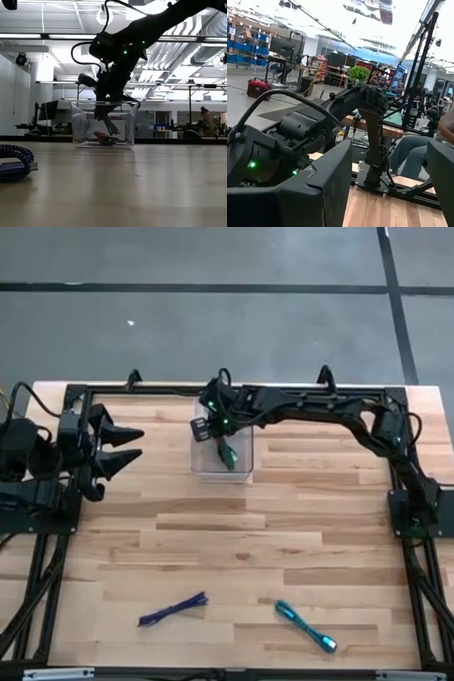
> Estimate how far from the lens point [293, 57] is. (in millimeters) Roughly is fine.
around 5393 millimeters
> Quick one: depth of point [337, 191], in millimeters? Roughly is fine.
around 74 millimeters
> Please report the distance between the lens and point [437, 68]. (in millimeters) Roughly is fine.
around 4728 millimeters
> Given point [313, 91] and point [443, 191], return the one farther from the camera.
point [313, 91]
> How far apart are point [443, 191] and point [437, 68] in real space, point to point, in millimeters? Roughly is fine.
around 5330 millimeters
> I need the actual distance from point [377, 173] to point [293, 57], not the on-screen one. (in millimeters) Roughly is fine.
around 5102 millimeters
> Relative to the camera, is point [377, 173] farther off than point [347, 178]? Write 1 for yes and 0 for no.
1
